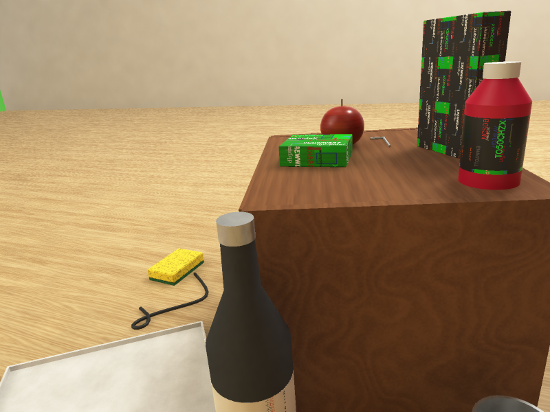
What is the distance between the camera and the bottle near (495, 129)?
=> 371 millimeters.
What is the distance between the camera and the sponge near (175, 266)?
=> 840 millimeters.
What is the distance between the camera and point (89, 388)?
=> 571 millimeters.
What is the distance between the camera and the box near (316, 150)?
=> 500 millimeters.
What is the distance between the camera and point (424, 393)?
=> 442 millimeters.
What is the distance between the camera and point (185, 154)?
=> 1918 millimeters.
